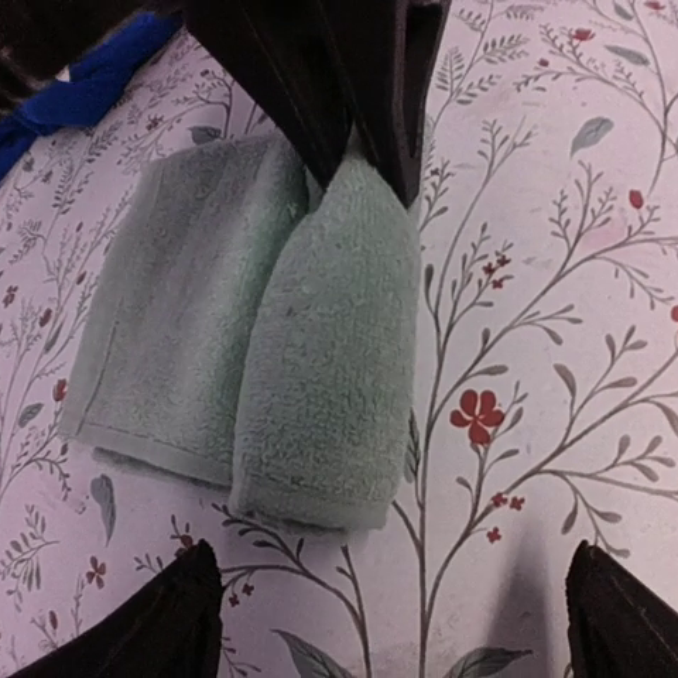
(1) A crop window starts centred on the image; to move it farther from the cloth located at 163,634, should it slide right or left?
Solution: right
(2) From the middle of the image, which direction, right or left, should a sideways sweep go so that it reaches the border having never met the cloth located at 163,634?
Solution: right
